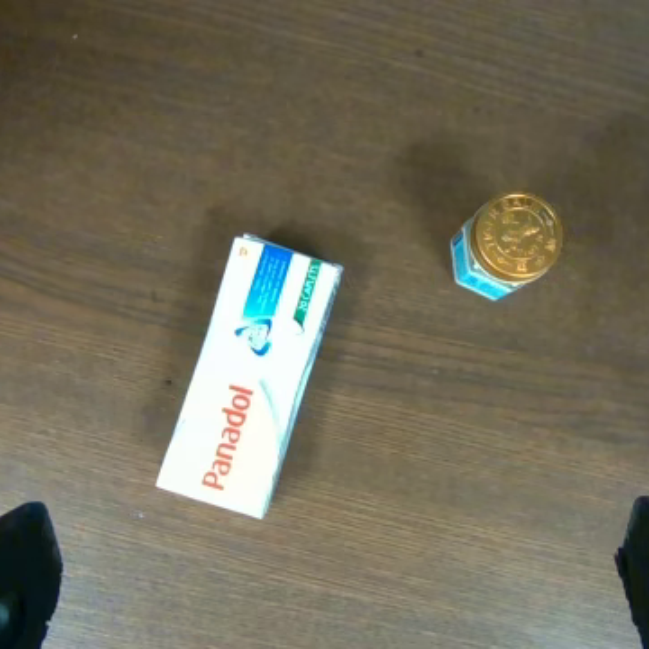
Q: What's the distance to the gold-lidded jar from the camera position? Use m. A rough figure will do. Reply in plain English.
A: It's about 0.26 m away.
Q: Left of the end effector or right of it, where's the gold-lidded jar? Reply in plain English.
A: It's right for the gold-lidded jar.
